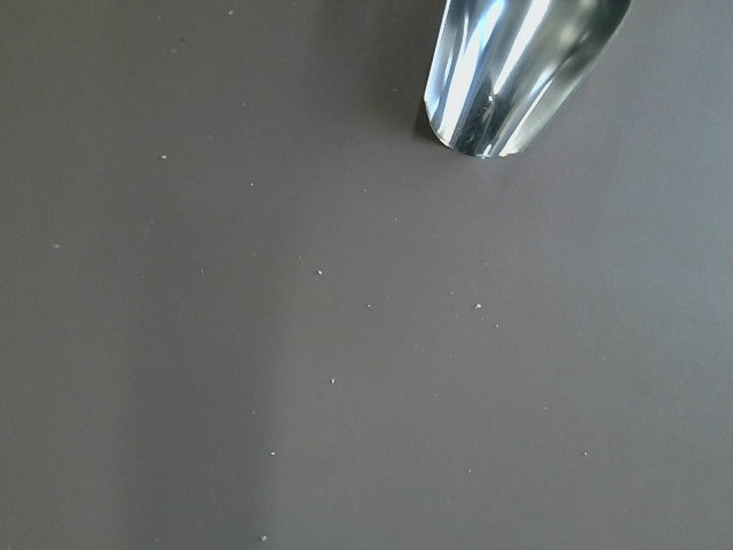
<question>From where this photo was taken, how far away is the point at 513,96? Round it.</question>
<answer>The point at 513,96 lies at roughly 31 cm from the camera.</answer>
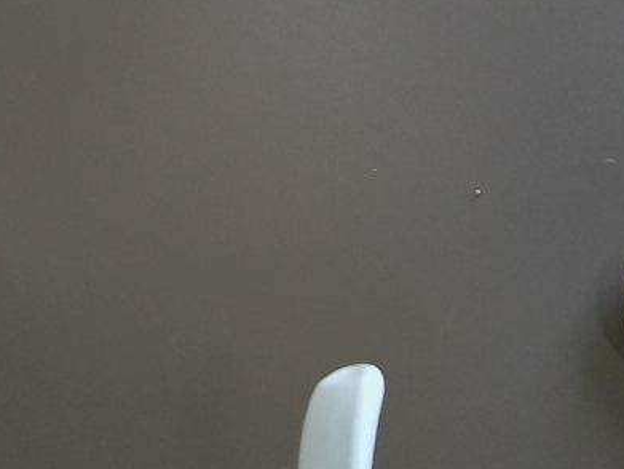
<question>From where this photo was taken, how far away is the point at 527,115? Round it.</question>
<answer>The point at 527,115 lies at roughly 31 cm from the camera.</answer>
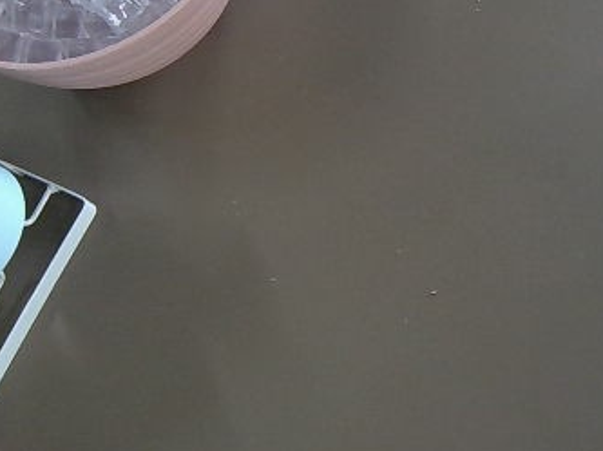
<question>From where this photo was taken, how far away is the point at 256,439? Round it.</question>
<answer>The point at 256,439 lies at roughly 46 cm from the camera.</answer>
